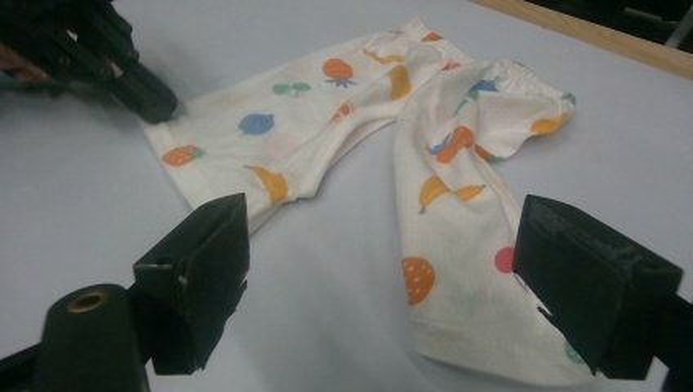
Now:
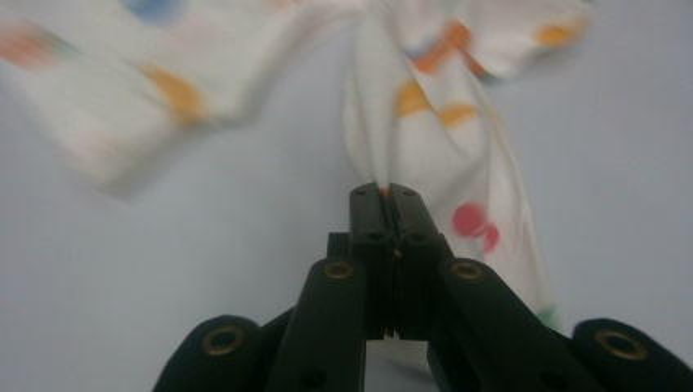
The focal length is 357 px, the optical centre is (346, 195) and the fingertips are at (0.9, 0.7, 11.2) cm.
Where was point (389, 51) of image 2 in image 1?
[414, 153]
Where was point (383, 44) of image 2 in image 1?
[409, 149]
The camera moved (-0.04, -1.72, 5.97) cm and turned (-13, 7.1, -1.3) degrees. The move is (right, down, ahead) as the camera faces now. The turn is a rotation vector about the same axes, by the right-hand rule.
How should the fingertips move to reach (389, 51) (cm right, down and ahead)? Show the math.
Same point in image 1: (414, 153)
Lens distortion: small, but the shift is too small to rely on once the turn is undone
Estimated depth: about 17.1 cm
Right of the camera = (x - centre x) * depth / focal length = (389 - 346) * 17.1 / 357 = 2.1 cm
Down from the camera = (y - centre y) * depth / focal length = (51 - 195) * 17.1 / 357 = -6.9 cm
From the fingertips = (right, down, depth) - fingertips = (2.1, -6.9, 17.1) - (0.9, 0.7, 11.2) = (1.2, -7.6, 5.9) cm
Between the fingers? no
